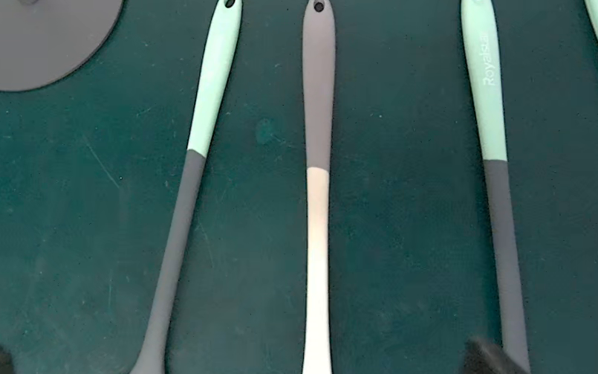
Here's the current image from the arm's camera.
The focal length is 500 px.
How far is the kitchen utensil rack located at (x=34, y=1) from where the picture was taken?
The depth is 31.6 centimeters.

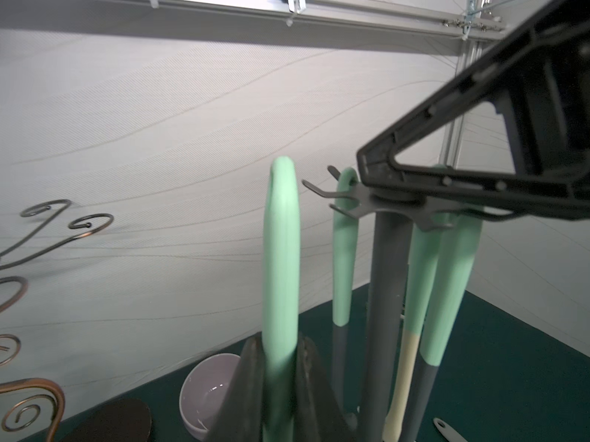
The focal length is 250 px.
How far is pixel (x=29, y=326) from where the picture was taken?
The depth is 33.3 centimeters.

